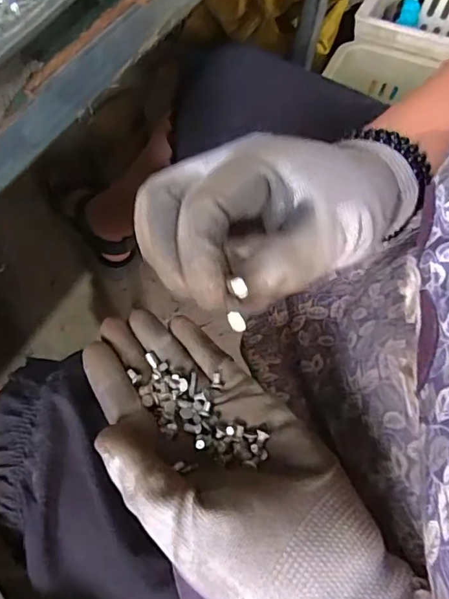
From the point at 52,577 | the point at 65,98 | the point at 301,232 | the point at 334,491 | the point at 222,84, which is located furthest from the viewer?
the point at 222,84

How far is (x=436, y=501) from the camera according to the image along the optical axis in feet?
0.606

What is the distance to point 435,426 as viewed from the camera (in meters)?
0.193

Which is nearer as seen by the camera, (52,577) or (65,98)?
(52,577)

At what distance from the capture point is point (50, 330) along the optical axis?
2.742ft

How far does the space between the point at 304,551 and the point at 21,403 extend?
0.183 metres

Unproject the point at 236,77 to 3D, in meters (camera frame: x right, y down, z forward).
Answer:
(0.009, -0.220, 0.474)

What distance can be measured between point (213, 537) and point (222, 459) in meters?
0.045

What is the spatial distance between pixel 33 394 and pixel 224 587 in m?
0.162

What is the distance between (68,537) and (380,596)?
17.8 cm

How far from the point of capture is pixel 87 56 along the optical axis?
0.323 metres

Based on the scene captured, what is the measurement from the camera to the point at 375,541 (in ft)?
0.774

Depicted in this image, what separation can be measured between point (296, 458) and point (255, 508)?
0.036 meters

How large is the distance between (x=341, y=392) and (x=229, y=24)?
841 mm

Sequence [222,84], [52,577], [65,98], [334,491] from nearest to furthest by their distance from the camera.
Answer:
[334,491]
[52,577]
[65,98]
[222,84]

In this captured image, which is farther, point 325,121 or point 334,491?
point 325,121

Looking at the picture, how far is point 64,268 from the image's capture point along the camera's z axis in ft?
3.000

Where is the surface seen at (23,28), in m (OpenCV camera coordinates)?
(-0.117, -0.158, 0.259)

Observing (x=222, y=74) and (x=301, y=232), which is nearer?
(x=301, y=232)

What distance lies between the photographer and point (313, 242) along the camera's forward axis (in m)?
0.213

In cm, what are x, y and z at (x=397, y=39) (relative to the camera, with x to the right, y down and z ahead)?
(27.1, -42.3, 81.1)

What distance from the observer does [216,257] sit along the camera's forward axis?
204 millimetres

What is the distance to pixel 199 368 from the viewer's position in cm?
28.4
